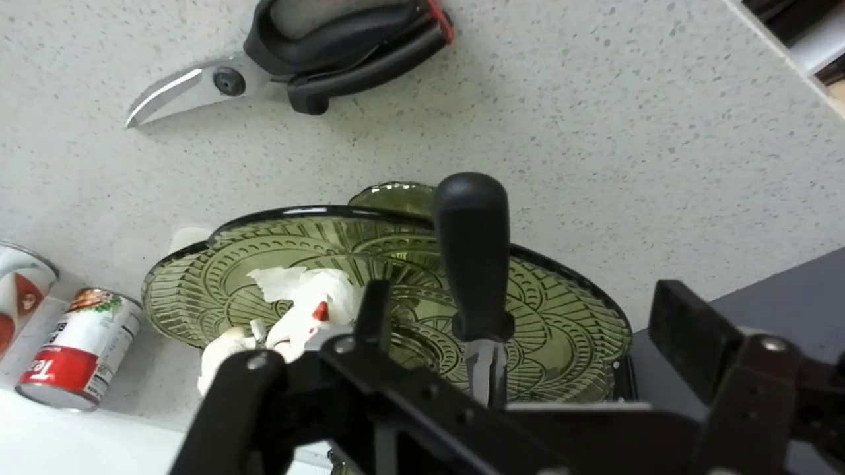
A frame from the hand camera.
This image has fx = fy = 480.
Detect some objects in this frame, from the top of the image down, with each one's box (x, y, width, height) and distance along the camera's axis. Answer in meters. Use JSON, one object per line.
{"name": "green glass plate", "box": [348, 181, 86, 37], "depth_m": 0.369}
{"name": "green glass plate", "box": [142, 206, 490, 196], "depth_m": 0.296}
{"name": "red and white can", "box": [0, 241, 59, 117], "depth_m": 0.486}
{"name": "white chicken figurine", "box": [198, 267, 165, 128], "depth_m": 0.240}
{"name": "red and white can", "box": [16, 288, 126, 123], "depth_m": 0.476}

